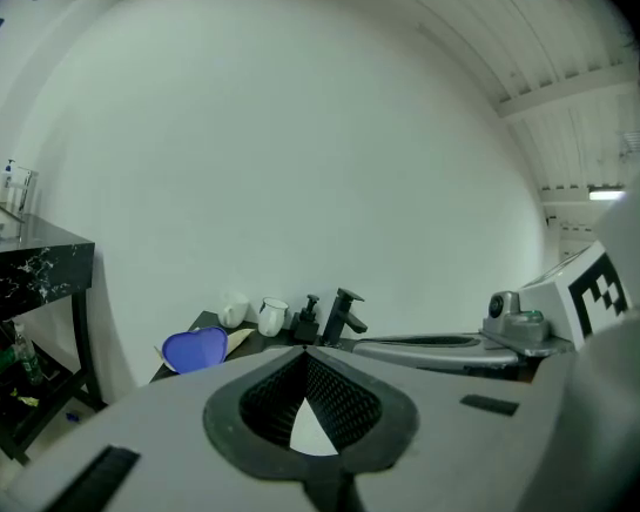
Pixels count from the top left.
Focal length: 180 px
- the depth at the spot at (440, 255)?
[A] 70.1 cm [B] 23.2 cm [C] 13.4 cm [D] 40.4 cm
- [A]
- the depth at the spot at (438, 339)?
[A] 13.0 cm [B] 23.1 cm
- [A]
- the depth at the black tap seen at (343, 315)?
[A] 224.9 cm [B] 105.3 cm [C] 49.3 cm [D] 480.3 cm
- [C]
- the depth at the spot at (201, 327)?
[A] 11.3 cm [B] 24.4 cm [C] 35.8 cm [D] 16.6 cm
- [C]
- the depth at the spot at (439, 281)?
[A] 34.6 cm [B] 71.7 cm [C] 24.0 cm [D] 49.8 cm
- [B]
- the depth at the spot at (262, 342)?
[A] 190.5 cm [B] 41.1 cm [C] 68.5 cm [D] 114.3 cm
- [B]
